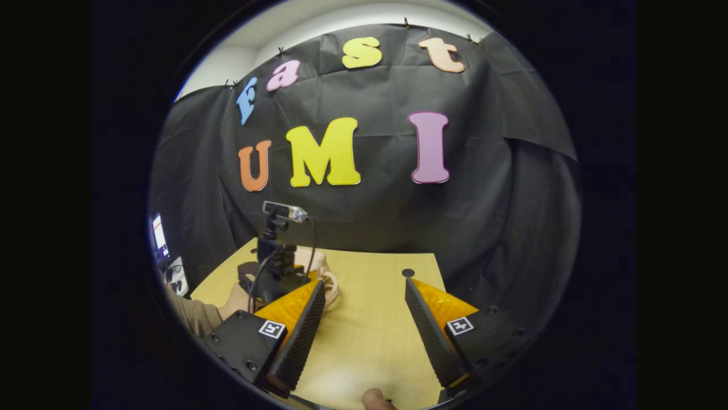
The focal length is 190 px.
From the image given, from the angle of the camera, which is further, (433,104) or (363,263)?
(363,263)

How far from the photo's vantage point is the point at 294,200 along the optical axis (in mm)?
860

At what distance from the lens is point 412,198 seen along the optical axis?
75.3 centimetres

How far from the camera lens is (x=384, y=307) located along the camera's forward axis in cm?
58.9

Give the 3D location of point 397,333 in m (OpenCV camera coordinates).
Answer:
(0.107, 0.390, 0.476)

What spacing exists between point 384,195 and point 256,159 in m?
0.716

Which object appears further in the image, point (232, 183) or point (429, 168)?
point (232, 183)

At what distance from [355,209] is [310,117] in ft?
1.709

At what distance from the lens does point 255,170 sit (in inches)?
34.00

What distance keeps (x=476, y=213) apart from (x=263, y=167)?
3.514 feet

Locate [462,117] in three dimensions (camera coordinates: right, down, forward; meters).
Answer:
(0.404, -0.487, 0.573)

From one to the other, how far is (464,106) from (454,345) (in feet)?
2.843

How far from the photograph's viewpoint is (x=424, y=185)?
0.723 metres

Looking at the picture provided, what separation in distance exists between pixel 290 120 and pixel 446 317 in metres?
0.950

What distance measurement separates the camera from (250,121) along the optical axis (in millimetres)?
749

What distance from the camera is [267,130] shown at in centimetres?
75.7

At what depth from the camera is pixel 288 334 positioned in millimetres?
74

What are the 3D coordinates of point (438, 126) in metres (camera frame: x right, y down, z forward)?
(0.298, -0.427, 0.607)

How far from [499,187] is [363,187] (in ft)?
1.995

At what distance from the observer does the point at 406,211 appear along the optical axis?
2.566ft
